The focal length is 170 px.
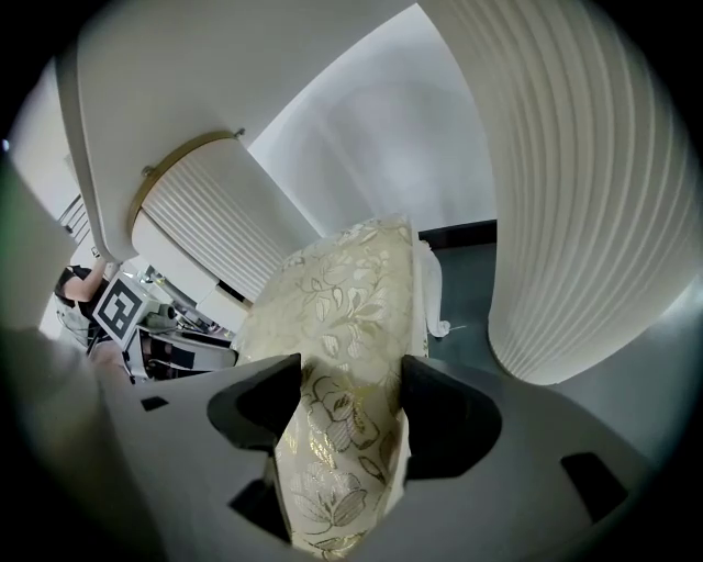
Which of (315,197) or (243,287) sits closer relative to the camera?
(243,287)

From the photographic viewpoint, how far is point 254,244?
0.323 m

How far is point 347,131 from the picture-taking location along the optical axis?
420 millimetres

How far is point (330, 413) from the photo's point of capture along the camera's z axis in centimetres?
8.2

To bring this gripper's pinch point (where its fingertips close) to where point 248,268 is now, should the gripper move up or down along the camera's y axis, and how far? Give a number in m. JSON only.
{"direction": "up", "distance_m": 0.070}

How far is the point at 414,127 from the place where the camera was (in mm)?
354

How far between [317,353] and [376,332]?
44mm

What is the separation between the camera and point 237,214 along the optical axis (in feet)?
0.948

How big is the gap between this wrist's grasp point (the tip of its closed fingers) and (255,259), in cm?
31.5

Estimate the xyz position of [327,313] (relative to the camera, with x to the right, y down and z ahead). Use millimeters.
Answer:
(-17, 28, 122)

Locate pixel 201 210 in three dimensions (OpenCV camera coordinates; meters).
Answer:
(-0.282, -0.125, 0.237)

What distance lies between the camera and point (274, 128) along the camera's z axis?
450 mm

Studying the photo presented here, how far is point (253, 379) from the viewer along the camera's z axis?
57mm

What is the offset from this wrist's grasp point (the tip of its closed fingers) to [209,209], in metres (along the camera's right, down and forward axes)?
(-0.264, -0.182, 0.140)

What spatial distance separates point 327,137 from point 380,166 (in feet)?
0.658

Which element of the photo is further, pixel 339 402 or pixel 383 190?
pixel 383 190

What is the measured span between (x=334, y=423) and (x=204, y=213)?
1.232 feet

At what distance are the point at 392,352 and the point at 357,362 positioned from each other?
0.073 ft

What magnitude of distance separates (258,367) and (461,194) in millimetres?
666

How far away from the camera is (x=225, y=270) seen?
29.8cm

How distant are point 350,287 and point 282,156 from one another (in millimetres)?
684

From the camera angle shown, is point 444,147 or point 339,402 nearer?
point 339,402

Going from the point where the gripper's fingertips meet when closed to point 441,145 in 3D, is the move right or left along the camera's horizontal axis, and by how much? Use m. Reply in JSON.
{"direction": "right", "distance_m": 0.266}

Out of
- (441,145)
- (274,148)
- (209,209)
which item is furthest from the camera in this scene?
(274,148)

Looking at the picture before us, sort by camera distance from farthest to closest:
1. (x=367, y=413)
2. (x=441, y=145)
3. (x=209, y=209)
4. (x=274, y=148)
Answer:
(x=274, y=148), (x=441, y=145), (x=209, y=209), (x=367, y=413)

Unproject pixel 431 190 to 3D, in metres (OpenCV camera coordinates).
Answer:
(0.274, -0.295, 0.499)

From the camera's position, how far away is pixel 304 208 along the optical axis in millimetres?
723
